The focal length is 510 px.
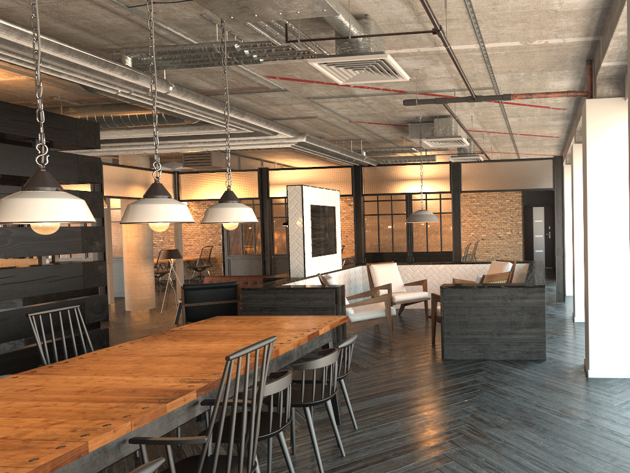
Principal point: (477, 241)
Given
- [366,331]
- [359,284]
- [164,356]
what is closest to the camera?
[164,356]

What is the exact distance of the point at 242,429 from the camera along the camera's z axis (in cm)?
211

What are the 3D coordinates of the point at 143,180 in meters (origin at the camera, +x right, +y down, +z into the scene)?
(-6.36, -1.16, 9.75)

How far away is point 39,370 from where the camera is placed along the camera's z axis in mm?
2709

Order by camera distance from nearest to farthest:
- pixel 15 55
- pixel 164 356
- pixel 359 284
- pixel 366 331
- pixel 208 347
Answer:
pixel 164 356, pixel 208 347, pixel 15 55, pixel 366 331, pixel 359 284

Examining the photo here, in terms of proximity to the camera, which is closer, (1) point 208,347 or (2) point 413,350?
(1) point 208,347

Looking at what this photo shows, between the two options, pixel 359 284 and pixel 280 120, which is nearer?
pixel 280 120

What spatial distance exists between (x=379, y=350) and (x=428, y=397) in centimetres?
193

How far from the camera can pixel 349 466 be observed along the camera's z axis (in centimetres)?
323

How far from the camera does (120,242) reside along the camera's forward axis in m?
12.0

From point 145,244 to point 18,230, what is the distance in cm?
552

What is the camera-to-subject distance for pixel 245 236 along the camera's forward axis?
1160cm

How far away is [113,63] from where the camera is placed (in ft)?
12.5

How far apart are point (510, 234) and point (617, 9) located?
36.5 feet

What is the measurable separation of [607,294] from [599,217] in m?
0.75

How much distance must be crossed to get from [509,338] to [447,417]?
176 centimetres

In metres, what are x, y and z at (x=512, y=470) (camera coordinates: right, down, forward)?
(0.22, 1.40, 3.13)

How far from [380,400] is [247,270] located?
8.43 m

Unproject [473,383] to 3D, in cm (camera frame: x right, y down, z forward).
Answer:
(-3, 134, 486)

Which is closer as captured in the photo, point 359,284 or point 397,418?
point 397,418

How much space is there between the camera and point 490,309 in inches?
223

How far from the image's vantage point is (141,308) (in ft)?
32.5

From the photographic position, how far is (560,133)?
9.18 metres
